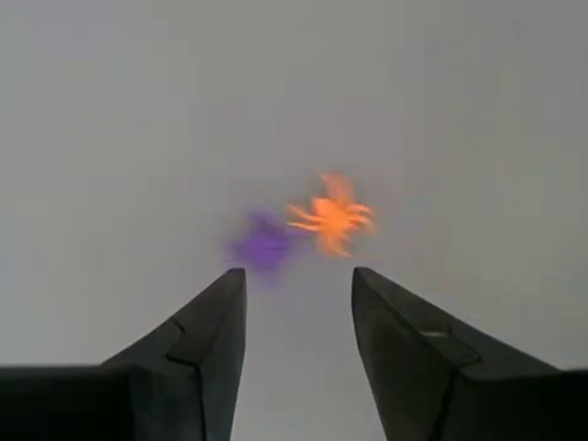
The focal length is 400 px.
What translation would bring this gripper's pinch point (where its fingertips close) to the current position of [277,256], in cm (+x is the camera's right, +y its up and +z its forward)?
(-0.9, 0.4, 4.6)

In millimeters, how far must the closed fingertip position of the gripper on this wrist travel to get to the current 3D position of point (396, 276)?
62

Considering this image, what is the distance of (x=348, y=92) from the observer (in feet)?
0.491

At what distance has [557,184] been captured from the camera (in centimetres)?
15.8

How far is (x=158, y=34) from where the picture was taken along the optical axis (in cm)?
14.3

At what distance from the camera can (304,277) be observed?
15.7cm

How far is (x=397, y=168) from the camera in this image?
0.154 meters

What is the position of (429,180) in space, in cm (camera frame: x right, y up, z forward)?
(5.2, 1.5, 15.5)

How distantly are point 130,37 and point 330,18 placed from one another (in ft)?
0.244

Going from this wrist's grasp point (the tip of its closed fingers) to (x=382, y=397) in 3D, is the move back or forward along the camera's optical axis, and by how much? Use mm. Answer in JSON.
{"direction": "back", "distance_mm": 20}

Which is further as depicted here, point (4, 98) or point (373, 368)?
point (4, 98)

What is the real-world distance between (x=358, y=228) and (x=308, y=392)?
0.232 ft

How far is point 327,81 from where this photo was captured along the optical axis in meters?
0.149

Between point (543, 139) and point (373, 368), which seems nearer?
point (373, 368)

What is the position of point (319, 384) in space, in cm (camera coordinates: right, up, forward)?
(1.0, -6.7, 16.3)

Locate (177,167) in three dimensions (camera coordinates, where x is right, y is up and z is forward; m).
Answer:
(-0.045, 0.020, 0.149)

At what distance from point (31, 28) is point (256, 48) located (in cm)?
8.5

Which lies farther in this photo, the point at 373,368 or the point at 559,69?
the point at 559,69

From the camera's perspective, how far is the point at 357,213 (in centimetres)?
15.5

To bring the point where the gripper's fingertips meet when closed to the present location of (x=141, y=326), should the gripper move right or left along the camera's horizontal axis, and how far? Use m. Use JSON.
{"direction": "left", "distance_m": 0.064}

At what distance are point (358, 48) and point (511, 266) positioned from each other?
103 mm

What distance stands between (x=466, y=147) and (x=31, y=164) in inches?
6.59

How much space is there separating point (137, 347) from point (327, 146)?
0.109 meters

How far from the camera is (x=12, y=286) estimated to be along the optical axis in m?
0.151

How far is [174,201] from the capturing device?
15.1 centimetres
